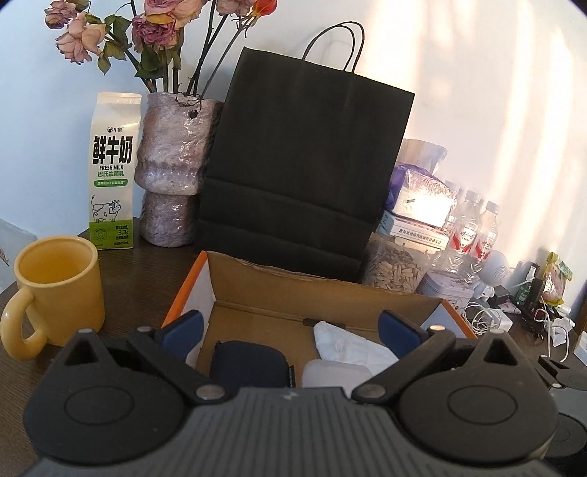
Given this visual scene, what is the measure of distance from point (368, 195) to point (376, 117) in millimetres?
112

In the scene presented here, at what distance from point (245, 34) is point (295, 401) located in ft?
1.719

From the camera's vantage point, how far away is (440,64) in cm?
38.5

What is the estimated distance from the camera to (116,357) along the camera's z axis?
7.6 centimetres

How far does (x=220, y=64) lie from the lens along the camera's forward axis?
1.256 feet

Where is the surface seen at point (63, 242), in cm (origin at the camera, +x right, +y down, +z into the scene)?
(-24.7, -0.3, 22.0)

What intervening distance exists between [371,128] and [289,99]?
0.118 meters

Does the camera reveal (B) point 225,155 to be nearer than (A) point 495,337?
No

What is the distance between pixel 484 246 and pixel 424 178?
0.909ft

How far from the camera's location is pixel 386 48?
1.252 ft

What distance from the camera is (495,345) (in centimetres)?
7.5

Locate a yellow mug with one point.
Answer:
(55, 289)

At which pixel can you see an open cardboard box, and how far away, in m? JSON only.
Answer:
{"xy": [312, 293], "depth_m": 0.324}

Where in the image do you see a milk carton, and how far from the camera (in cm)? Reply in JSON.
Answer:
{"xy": [113, 172], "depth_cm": 31.4}

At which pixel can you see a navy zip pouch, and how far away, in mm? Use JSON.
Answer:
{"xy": [245, 361], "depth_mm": 224}

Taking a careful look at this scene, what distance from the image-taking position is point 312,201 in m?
0.384

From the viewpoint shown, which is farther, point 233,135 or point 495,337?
point 233,135

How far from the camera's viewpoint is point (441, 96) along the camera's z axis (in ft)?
1.350

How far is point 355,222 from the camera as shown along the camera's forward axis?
0.389m

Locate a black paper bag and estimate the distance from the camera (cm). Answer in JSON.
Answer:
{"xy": [304, 165], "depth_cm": 36.6}

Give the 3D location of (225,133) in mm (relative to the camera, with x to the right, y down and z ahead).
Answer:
(-91, -155, 350)

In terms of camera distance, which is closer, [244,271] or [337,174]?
[244,271]
